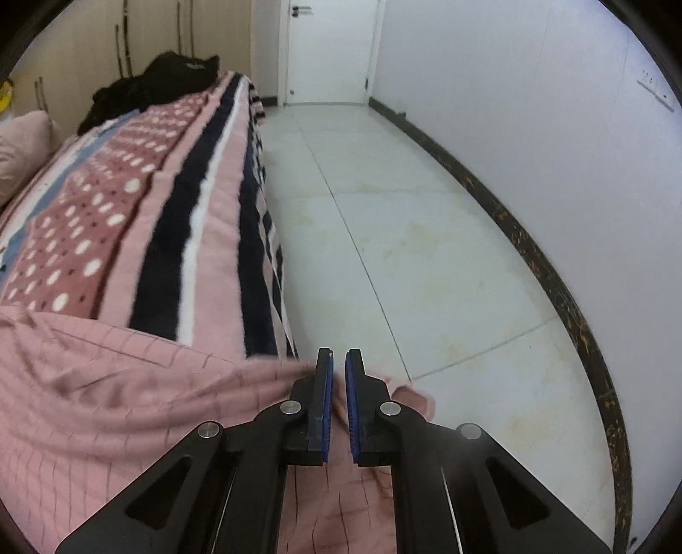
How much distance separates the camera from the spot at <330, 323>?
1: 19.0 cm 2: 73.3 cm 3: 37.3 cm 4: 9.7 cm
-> 2: 73.3 cm
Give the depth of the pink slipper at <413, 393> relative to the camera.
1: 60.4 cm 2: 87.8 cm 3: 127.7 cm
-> 1: 60.4 cm
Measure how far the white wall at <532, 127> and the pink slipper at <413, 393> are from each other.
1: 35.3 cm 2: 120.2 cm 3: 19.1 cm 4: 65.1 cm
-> 2: 120.2 cm
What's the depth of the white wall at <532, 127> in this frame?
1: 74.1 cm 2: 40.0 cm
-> 1: 74.1 cm
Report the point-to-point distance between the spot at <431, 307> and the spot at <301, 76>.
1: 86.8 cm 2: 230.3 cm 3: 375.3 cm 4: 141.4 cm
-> 2: 230.3 cm
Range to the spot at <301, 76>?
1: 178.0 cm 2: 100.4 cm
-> 1: 178.0 cm
